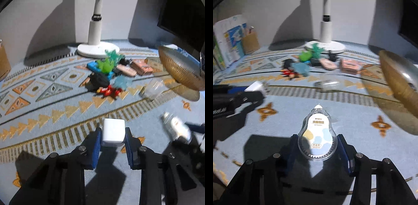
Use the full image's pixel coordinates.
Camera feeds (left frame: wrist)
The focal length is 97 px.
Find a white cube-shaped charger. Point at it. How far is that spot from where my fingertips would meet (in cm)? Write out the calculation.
Where the fingertips would meet: at (111, 130), depth ~ 13.1 cm
White cube-shaped charger: at (113, 132), depth ~ 10.6 cm
Ahead = object depth - fingertip depth = 10.6 - 13.1 = -2.5 cm
Right of the fingertips ~ 0.2 cm
Down from the fingertips ~ -0.4 cm
Total distance = sqrt(ahead**2 + right**2 + down**2) = sqrt((-2.5)**2 + 0.2**2 + (-0.4)**2) = 2.5 cm
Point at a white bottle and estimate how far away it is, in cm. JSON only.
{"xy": [176, 129], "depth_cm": 14.3}
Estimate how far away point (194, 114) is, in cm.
19.7
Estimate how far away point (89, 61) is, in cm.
26.6
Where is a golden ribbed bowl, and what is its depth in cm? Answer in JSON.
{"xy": [181, 71], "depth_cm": 21.1}
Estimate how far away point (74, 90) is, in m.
0.185
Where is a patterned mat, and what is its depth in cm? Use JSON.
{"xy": [50, 113], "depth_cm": 14.5}
